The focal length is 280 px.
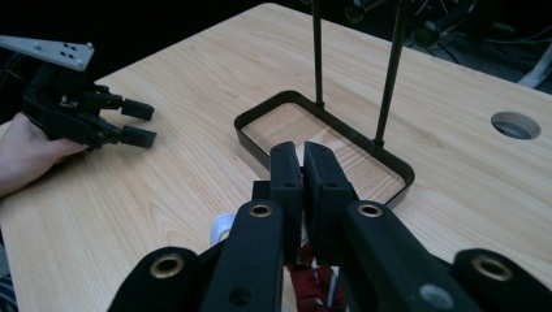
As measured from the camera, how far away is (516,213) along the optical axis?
264mm

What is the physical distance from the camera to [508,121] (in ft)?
1.178

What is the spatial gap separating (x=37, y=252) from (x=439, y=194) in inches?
16.38

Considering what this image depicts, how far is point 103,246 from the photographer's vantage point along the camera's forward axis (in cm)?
28.5

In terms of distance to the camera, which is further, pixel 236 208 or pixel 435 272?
pixel 236 208

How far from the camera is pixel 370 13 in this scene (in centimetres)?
147.6

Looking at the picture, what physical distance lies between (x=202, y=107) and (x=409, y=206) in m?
0.304

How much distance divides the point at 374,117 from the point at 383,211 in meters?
0.319

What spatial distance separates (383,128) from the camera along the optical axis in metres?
0.277

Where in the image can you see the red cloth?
(313, 287)

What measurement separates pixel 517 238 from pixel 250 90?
0.359 meters

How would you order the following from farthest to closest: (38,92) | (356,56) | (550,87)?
(550,87)
(356,56)
(38,92)

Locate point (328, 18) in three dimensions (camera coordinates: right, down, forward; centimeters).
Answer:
(28.4, -72.6, 147.8)

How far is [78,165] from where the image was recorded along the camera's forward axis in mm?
364

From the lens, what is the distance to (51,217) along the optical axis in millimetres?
316

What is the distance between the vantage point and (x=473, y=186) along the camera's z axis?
287 millimetres

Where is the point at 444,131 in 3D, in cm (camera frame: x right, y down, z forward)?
(20.5, -3.0, 33.9)

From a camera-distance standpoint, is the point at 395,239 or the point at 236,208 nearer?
the point at 395,239
